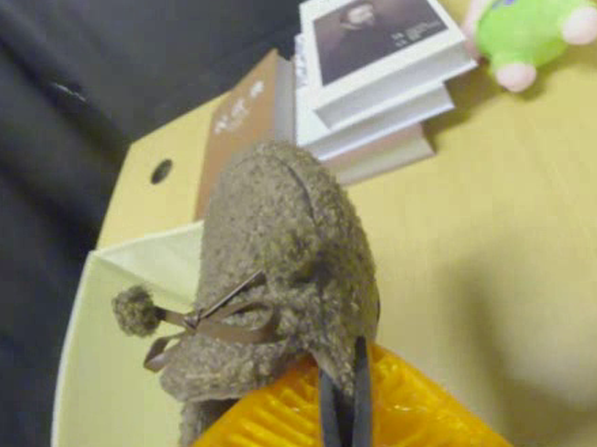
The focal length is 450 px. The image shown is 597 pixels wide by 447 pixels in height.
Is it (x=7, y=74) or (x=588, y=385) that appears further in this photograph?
(x=7, y=74)

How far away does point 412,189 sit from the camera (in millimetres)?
447

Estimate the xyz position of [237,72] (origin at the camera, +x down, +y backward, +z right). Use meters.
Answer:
(-0.365, -0.899, -0.138)

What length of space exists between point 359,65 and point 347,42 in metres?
0.07

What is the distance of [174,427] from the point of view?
1.288 feet

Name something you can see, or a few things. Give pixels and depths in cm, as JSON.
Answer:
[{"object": "green plush toy", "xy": [531, 19], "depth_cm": 35.3}, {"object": "pale wooden table", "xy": [558, 189], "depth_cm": 35.1}, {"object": "open cream storage box", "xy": [123, 352], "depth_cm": 38.3}]

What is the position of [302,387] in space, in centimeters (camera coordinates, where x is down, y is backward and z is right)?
(5.3, -11.8, 0.0)

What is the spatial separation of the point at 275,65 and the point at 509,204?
380mm

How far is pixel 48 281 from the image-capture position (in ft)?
2.65

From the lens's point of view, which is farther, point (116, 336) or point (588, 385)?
point (116, 336)

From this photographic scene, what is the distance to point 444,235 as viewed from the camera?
1.318 feet

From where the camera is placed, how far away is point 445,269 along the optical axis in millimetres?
384

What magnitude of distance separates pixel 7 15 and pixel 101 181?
51.5cm

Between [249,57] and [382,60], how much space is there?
54.1 cm

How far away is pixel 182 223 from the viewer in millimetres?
647

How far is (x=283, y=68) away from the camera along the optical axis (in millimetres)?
584

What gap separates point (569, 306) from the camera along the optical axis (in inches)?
11.83

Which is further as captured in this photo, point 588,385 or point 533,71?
point 533,71
